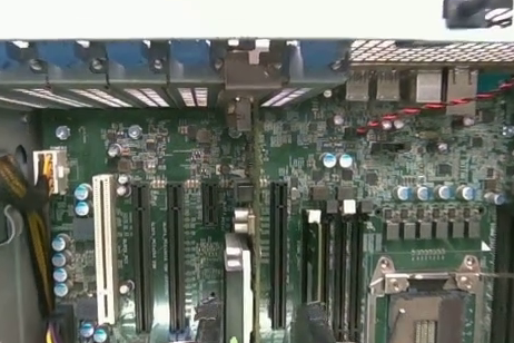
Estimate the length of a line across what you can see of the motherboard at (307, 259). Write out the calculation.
Physical size ≈ 27.1 cm
Edges: (53, 279), (495, 245)
Size in pixels = √((495 − 53)² + (279 − 245)²) = 443 px
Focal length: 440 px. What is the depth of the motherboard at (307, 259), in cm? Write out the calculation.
Distance from the camera = focal length × physical size / size in pixels = 440 × 27.1 / 443 = 26.9 cm
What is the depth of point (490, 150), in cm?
26.9
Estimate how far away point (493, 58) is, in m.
0.22
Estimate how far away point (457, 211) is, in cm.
27.0
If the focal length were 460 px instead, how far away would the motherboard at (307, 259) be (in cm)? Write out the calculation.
Distance from the camera = focal length × physical size / size in pixels = 460 × 27.1 / 443 = 28.1 cm
